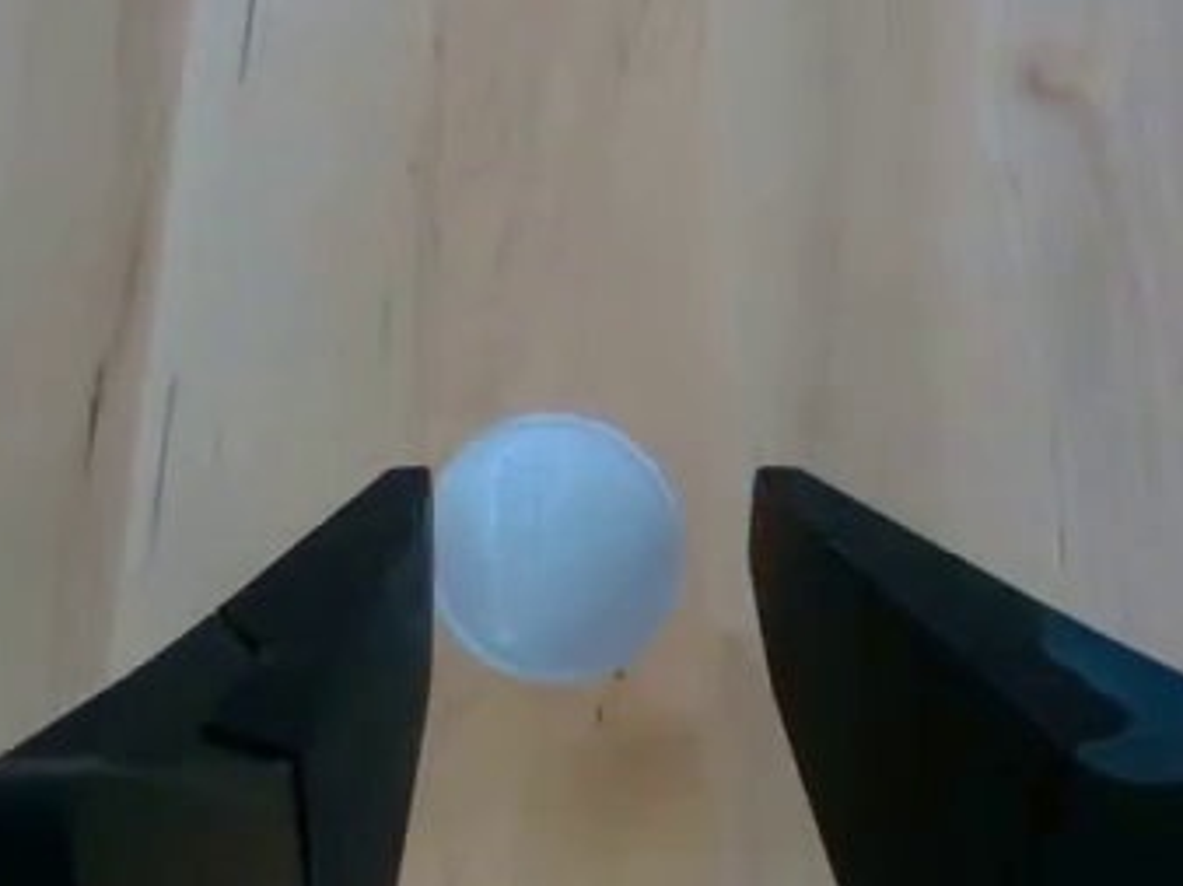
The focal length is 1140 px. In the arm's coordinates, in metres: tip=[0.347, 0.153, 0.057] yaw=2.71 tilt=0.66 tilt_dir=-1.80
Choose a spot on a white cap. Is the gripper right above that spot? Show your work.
White cap: pixel (561, 548)
Spot straight below the gripper: (624, 527)
Offset right in the image ≈ -0.006 m
Offset up in the image ≈ -0.002 m
Image right, in the arm's axes = (cos(yaw), sin(yaw)) = (cos(2.71), sin(2.71)) = (-0.908, 0.418)
Image up, in the arm's axes = (-sin(yaw), cos(yaw)) = (-0.418, -0.908)
Move = offset right × image right + offset up × image up = -0.006 × (-0.908, 0.418) + (-0.002) × (-0.418, -0.908) = (0.006, -0.001) m
Target = tip + move = (0.347, 0.153) + (0.006, -0.001) = (0.353, 0.152) m
Distance to move = √(0.006² + (-0.001)²) = 0.006 m
Lined up (within 0.02 m)? 0.006 < 0.02, so yes
